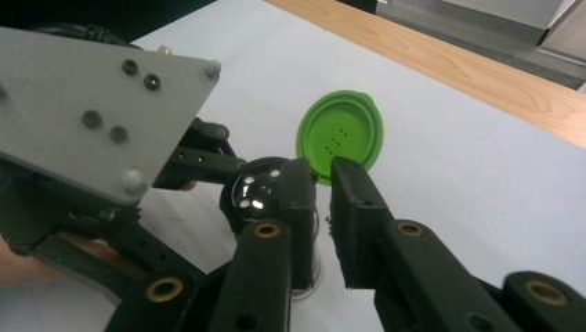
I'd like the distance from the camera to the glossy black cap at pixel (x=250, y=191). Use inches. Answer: 5.0 inches
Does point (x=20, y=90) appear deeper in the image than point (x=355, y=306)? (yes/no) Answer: no
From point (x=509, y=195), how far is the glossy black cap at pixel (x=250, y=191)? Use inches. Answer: 8.1 inches
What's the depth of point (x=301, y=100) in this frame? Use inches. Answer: 12.4 inches
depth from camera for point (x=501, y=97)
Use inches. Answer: 12.6 inches
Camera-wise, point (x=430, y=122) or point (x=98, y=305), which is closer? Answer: point (x=98, y=305)
